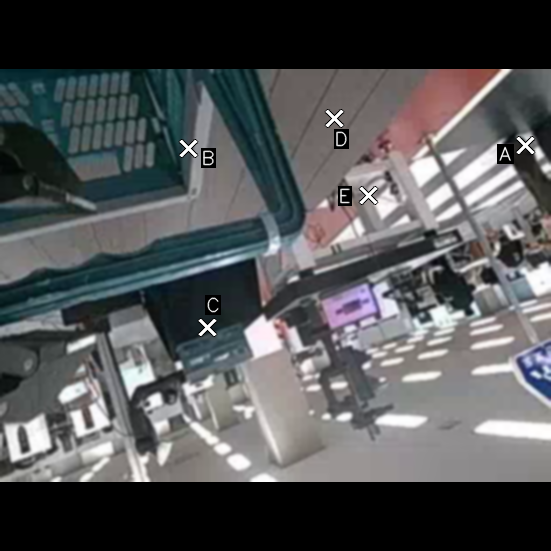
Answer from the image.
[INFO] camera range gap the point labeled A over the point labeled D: 2.77 meters
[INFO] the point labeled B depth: 0.28 meters
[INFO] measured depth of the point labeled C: 2.49 meters
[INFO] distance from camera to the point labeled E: 2.72 meters
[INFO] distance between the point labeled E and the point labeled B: 2.59 meters
